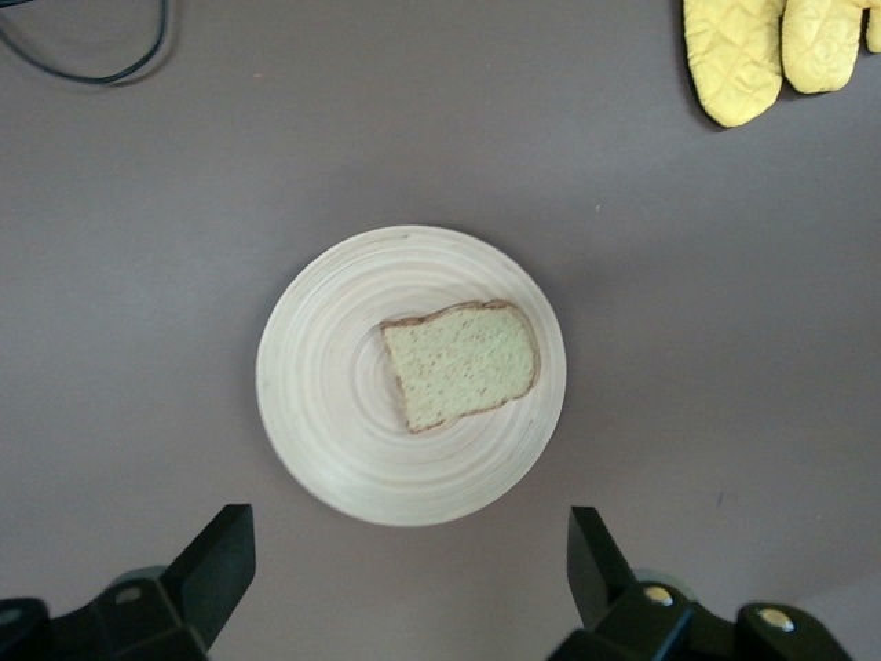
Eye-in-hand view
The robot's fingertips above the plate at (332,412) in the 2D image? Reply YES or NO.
NO
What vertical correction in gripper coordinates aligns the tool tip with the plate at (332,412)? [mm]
down 47
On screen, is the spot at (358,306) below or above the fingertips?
above
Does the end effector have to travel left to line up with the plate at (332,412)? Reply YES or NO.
YES
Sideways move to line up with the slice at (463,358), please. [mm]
right 28
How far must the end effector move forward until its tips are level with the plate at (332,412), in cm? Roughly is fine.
37
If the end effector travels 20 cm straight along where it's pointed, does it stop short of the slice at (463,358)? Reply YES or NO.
YES
